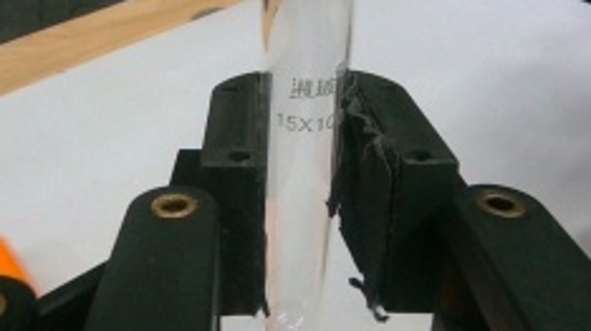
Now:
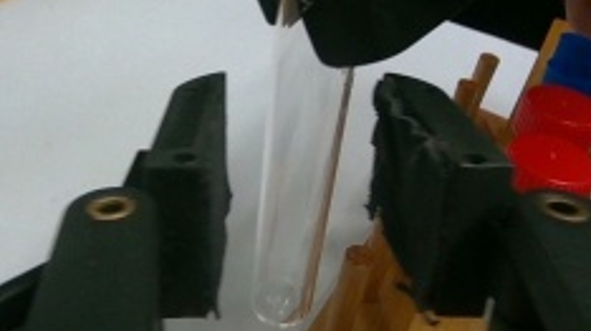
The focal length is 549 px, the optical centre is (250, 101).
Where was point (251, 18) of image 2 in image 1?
[482, 26]
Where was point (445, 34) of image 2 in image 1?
out of view
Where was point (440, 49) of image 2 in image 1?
out of view
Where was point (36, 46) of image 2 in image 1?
hidden
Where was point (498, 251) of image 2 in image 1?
on the gripper
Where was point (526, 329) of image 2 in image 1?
on the gripper
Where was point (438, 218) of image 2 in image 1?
on the gripper
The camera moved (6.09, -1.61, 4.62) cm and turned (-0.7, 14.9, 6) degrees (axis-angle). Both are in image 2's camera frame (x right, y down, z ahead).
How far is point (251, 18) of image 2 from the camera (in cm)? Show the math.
In image 1: (482, 26)
Lens distortion: small
Corrected for the turn = (482, 26) rotated by (0.7, -14.9, -6) degrees = (319, 9)
Disparity in x = 319 − 251 = 68 px
Pixels from centre = 319 − 250 = 69 px
Depth = (focal length × move right − pixels from centre × move ahead) ÷ disparity = (549 × 6.09 − 69 × 4.62) ÷ 68 = (3343.41 − 318.78) ÷ 68 = 3024.63 ÷ 68 = 44.5 cm
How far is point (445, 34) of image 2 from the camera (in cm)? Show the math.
In image 1: out of view, so can't triangulate
Depth ≈ 44.6 cm
